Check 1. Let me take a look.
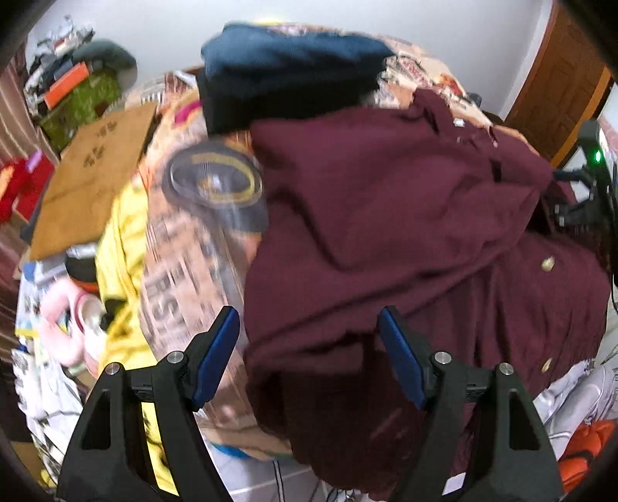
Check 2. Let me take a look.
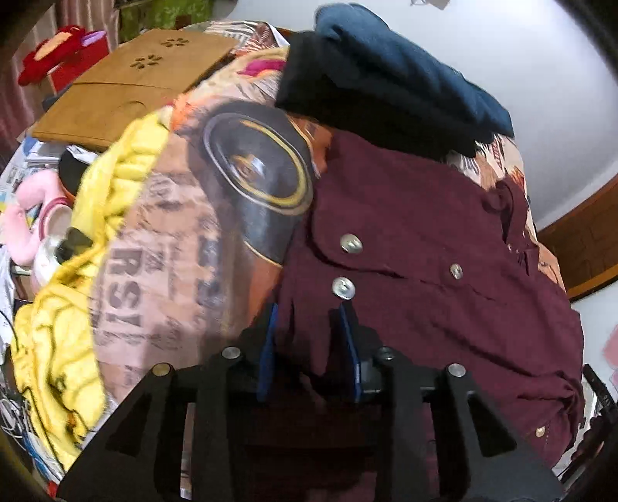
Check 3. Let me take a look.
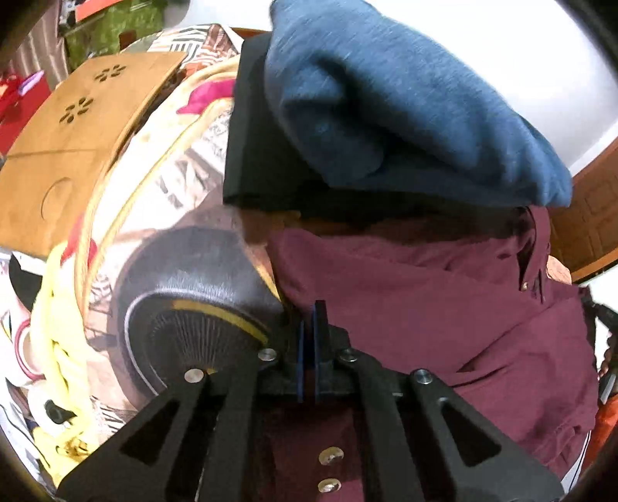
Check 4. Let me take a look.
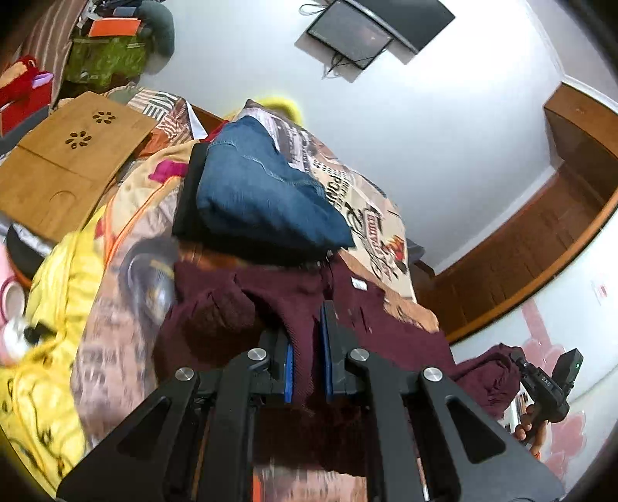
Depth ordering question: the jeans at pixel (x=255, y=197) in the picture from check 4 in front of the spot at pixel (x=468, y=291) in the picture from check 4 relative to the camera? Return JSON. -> {"estimate": true}
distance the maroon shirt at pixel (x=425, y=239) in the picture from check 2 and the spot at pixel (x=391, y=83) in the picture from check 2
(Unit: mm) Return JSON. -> {"estimate_mm": 141}
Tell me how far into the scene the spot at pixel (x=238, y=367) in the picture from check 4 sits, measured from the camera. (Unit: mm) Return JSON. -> {"estimate_mm": 69}
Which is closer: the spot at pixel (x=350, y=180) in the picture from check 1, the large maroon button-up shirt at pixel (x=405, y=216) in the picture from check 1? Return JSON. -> {"estimate": "large maroon button-up shirt at pixel (x=405, y=216) in the picture from check 1"}
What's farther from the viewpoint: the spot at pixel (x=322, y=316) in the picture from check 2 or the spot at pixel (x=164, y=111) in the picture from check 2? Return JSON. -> {"estimate": "spot at pixel (x=164, y=111) in the picture from check 2"}
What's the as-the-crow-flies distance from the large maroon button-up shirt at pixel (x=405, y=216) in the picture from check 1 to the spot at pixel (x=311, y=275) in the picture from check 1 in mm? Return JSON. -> {"estimate_mm": 85}
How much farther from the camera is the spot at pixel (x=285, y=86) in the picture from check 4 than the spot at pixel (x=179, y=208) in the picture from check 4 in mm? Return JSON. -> {"estimate_mm": 821}
